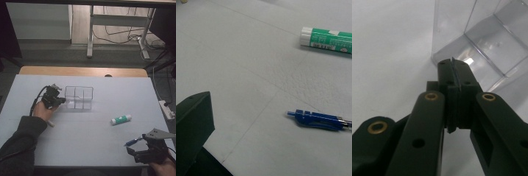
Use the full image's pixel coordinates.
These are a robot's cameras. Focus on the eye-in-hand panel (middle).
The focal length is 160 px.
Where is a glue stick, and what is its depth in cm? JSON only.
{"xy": [339, 41], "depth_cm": 20.9}
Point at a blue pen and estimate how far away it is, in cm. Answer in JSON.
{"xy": [321, 120], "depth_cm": 17.3}
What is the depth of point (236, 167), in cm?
16.8
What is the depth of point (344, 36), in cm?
20.8
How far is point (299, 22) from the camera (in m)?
0.266
